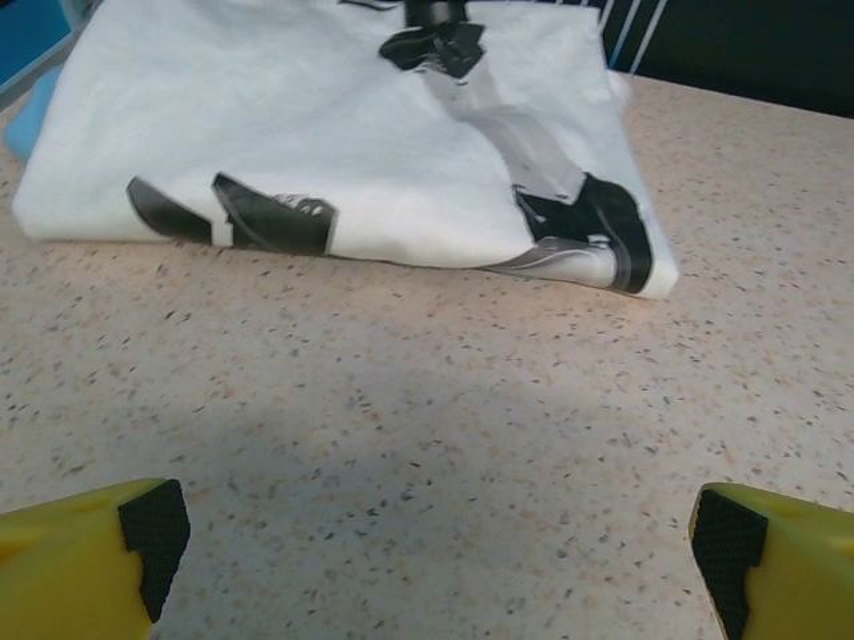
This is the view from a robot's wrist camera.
Determine the lateral and vertical displacement of the end effector required to align it with the light blue t-shirt at <30, 123> in the end effector's frame. In cm, please. 17.9 to the left, 4.7 up
Determine the lateral and vertical displacement of the end effector required to align it with the white t-shirt at <347, 147> in the end effector's frame. In cm, please. 3.8 to the left, 3.8 up
How far is the white t-shirt at <347, 147> in front of your fingers, counting only the direction they point, in cm? 16.1
how far is the light blue t-shirt at <30, 123> in front of gripper along the direction its pointing
In cm, please. 17.0
